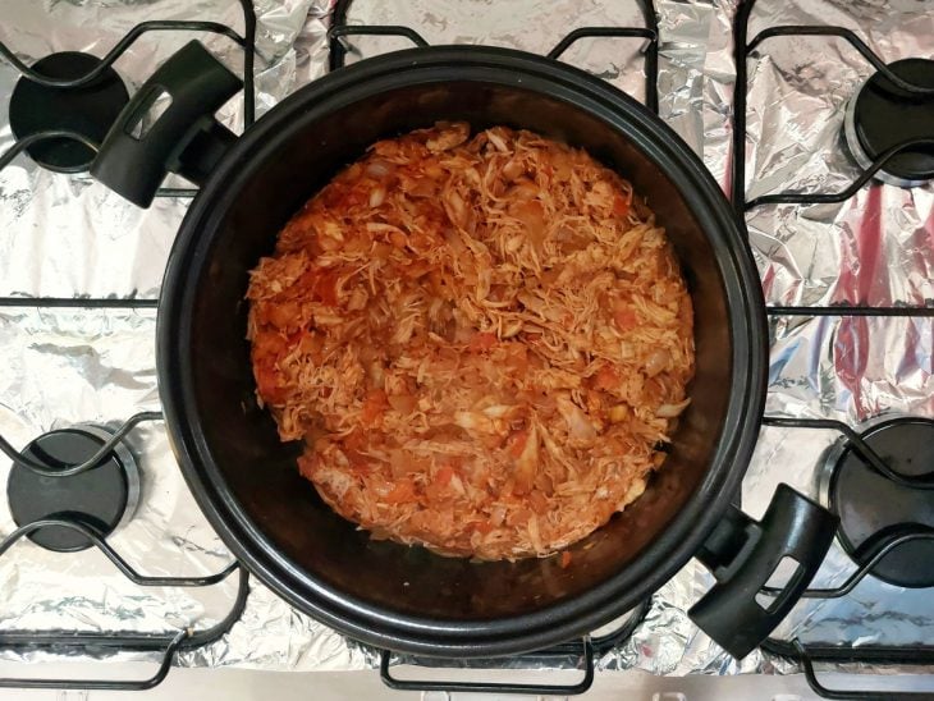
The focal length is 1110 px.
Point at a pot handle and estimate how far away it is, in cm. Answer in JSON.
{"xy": [756, 566], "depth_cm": 44.8}
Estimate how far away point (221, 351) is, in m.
0.491
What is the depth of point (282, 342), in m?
0.508
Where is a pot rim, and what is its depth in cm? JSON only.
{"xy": [658, 548], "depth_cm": 45.9}
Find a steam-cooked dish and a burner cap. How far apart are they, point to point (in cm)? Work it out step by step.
Steam-cooked dish: at (475, 342), depth ≈ 50.9 cm
Burner cap: at (76, 491), depth ≈ 54.4 cm
Difference in the image plane ≈ 21.0 cm
Depth difference = 54.4 - 50.9 = 3.5 cm
Distance = √(difference in the image plane² + depth difference²) = √(21.0² + 3.5²) = 21.3 cm
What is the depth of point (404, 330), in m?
0.513
